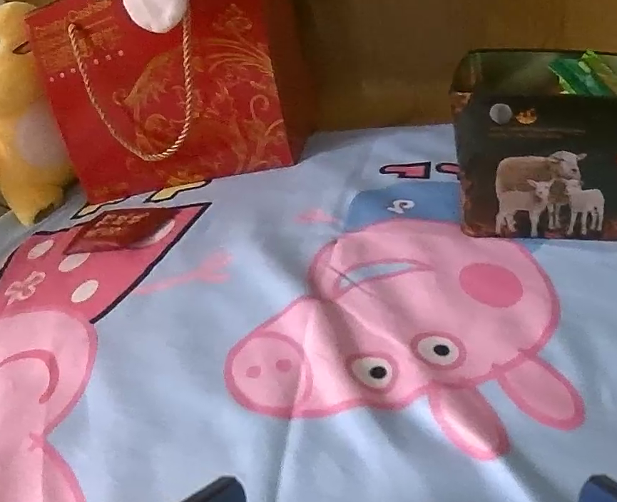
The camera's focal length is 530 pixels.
- more distant of point (590, 118) / point (414, 500): point (590, 118)
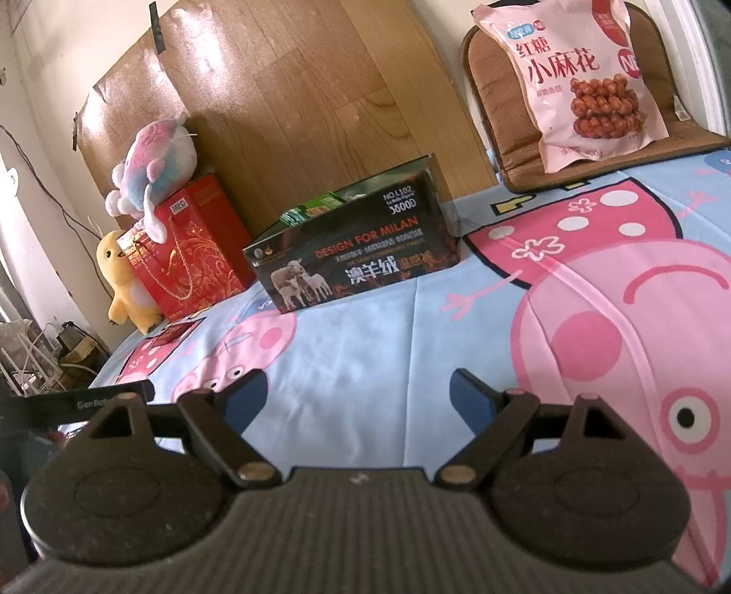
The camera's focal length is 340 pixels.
- more distant of point (230, 206) / point (512, 422): point (230, 206)
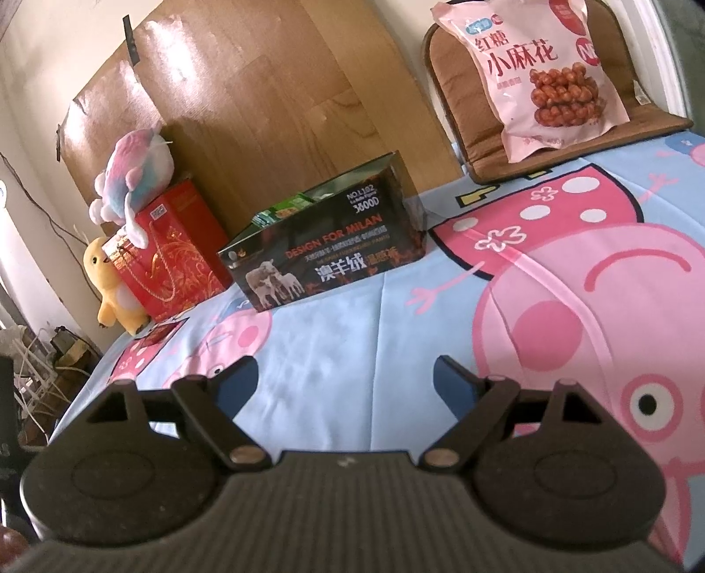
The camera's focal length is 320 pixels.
- more distant of point (401, 260) / point (571, 495): point (401, 260)
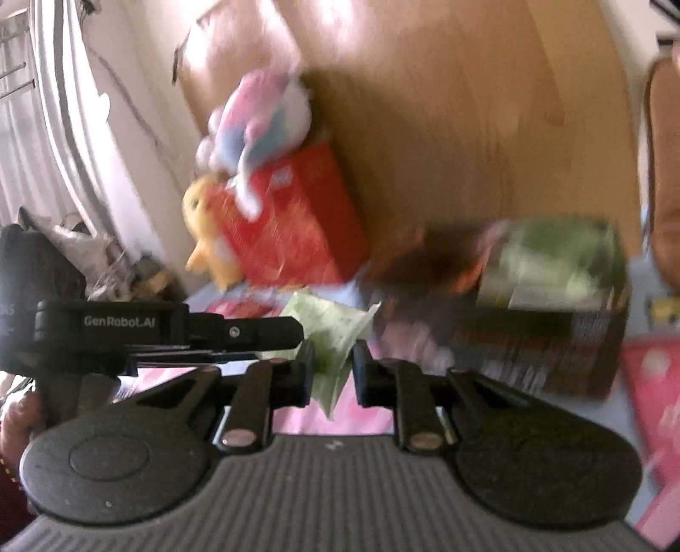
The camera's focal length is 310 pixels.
- more distant of point (113, 52) / point (600, 335): point (113, 52)
